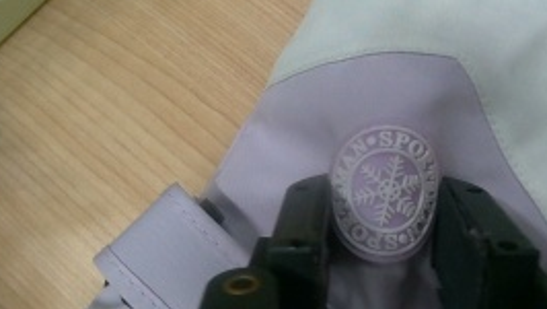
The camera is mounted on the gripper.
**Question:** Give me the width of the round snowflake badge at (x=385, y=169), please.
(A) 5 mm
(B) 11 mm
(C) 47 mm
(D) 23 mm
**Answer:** D

